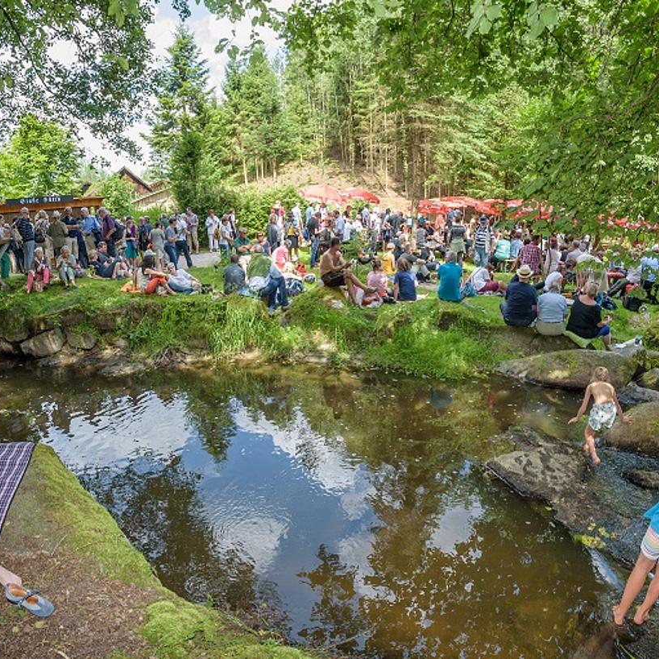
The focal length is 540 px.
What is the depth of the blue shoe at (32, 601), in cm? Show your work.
Opposite edges: (5, 586), (53, 614)
Physical size across the view ≈ 34.1 cm
Size in the image = sqrt((53 - 5)^2 + (614 - 586)^2) = 56 px
Depth = focal length * physical size / size in the image = 540 * 34.1 / 56 = 328.8 cm
